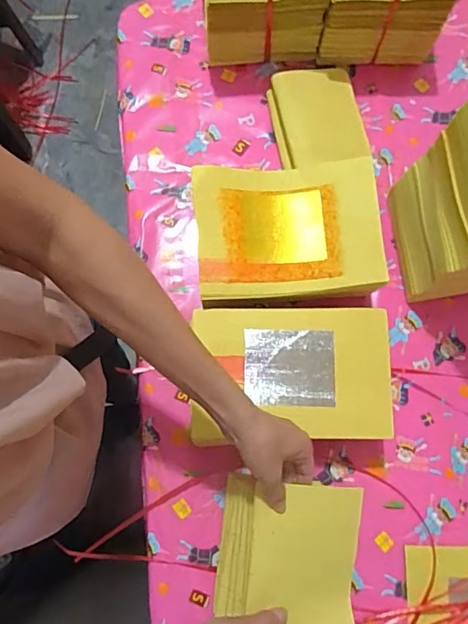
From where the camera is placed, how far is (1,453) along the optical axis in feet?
0.896

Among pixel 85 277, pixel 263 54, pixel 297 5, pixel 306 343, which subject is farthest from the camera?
pixel 263 54

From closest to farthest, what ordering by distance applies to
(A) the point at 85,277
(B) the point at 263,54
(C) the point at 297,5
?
1. (A) the point at 85,277
2. (C) the point at 297,5
3. (B) the point at 263,54

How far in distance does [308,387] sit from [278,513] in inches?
5.72

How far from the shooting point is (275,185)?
1.955 ft

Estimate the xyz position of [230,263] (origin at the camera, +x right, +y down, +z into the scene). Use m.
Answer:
(-0.006, -0.056, 0.565)

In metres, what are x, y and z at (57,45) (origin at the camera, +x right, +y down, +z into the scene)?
(-0.600, -0.896, 1.603)

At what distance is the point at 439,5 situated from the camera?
615mm

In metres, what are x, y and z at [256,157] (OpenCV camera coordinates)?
(0.032, -0.226, 0.703)

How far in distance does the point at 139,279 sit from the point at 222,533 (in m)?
0.356

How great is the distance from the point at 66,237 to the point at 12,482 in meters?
0.175

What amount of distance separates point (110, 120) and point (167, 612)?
4.715ft

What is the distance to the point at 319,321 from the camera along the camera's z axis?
0.565 m

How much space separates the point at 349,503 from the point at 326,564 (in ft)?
0.212

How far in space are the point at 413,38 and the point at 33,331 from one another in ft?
2.117

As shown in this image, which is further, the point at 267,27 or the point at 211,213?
the point at 267,27

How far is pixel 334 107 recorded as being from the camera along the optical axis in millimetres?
672

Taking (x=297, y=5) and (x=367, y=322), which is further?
(x=297, y=5)

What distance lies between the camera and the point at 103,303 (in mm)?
369

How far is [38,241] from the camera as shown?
13.15 inches

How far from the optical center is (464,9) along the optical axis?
0.741 metres

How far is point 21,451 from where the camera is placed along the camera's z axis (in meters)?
0.305
